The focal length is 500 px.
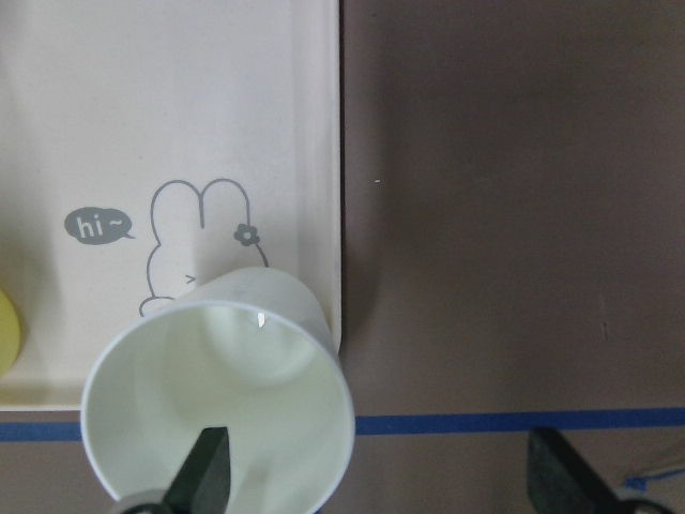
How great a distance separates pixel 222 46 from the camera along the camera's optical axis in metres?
0.20

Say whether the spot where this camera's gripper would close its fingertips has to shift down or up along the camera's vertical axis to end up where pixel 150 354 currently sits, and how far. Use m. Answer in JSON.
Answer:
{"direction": "up", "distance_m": 0.024}

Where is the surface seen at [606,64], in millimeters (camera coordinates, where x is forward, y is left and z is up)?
(202, -107, 79)

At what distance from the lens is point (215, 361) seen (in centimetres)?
22.4

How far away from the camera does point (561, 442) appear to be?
133 millimetres

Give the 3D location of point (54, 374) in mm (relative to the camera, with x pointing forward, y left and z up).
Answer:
(226, 133, -53)

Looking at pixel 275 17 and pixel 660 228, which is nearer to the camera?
pixel 275 17

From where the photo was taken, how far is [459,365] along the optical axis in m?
0.23

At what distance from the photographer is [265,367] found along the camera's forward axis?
0.23 m

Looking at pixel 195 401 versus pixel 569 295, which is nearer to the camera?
pixel 195 401

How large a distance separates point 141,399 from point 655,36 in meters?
0.24

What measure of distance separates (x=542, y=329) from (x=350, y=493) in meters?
0.12

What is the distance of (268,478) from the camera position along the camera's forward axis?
0.536 feet

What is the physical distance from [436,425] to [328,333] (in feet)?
0.25

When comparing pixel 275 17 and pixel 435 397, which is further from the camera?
pixel 435 397

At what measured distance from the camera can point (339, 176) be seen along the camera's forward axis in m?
0.21

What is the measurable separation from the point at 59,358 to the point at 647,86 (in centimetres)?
28.0

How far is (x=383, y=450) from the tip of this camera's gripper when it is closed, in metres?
0.09

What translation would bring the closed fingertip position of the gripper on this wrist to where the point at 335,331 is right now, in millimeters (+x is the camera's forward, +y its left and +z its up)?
(58, 17, 26)

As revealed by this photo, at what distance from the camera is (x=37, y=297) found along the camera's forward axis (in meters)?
0.22

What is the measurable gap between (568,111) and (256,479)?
0.611 feet

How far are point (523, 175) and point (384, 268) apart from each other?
71 millimetres

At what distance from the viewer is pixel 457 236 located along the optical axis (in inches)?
8.53

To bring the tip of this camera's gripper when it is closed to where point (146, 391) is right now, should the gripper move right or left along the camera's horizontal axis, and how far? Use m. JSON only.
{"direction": "left", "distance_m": 0.080}

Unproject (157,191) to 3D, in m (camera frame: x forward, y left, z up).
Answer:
(0.209, 0.079, 0.029)
